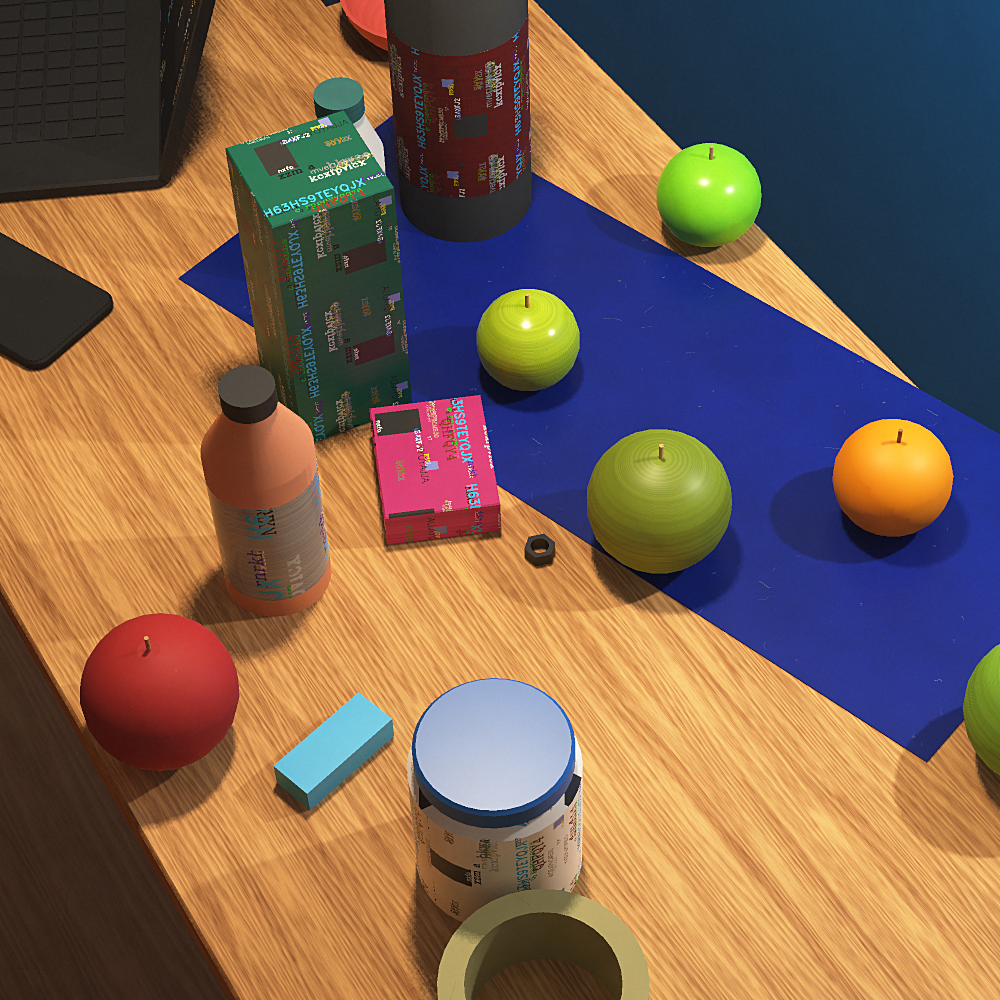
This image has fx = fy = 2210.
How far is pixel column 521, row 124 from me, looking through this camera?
1.40m.
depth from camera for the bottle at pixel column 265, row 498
1.18m.
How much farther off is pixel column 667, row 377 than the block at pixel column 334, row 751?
0.19m.
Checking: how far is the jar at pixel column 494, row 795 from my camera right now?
1.05m.
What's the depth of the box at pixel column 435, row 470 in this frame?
1.29m.
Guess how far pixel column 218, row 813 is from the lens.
1.18m.
